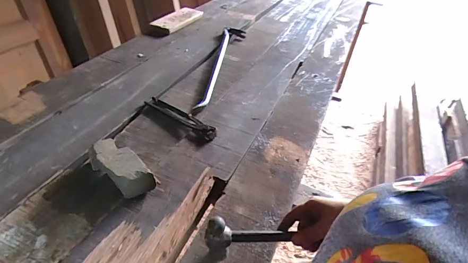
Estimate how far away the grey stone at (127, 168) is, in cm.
59.6
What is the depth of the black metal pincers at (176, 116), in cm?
76.6
